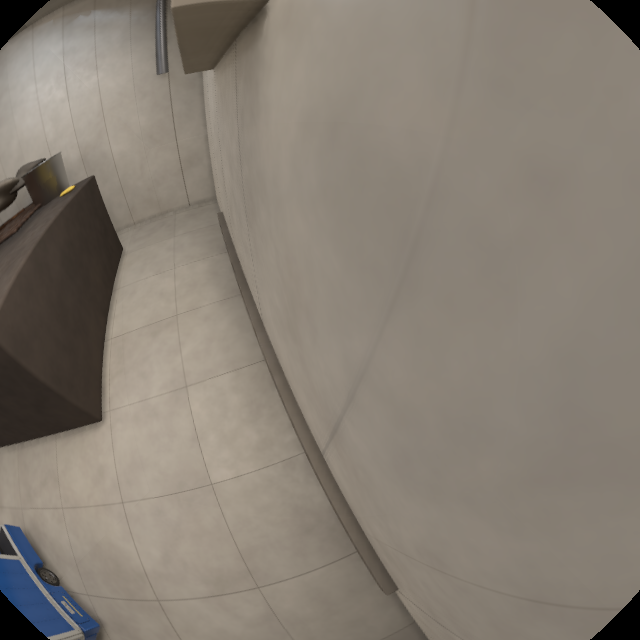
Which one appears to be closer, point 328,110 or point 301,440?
point 328,110

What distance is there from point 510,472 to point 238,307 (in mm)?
1333

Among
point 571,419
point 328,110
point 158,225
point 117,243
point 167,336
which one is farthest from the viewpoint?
point 158,225

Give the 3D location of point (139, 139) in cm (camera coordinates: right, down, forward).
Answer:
(-152.3, -152.3, 135.0)

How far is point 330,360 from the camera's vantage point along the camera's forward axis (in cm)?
35.6

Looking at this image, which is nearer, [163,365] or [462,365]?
[462,365]

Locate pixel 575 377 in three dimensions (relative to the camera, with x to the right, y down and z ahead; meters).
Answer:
(0.104, 0.023, 0.063)

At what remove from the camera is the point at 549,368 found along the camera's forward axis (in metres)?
0.075

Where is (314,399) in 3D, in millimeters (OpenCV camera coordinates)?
(-13, 182, 558)

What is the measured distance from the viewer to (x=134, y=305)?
1.268 m

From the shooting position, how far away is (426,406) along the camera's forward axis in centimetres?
17.2

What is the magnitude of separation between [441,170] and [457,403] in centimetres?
13.6

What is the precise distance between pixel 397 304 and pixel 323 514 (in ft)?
2.962

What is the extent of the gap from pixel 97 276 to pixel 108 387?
0.718 metres

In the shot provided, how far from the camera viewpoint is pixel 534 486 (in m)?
0.082

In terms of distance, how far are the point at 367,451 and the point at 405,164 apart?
1.146ft

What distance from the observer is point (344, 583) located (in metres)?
0.542

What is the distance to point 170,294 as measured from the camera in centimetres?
133.8

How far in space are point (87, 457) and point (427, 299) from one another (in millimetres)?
1431

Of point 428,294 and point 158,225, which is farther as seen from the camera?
point 158,225

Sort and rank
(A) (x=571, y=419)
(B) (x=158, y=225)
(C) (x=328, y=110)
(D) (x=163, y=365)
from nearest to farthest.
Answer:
1. (A) (x=571, y=419)
2. (C) (x=328, y=110)
3. (D) (x=163, y=365)
4. (B) (x=158, y=225)

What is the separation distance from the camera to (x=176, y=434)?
2.816 ft

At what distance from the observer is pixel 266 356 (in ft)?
3.212
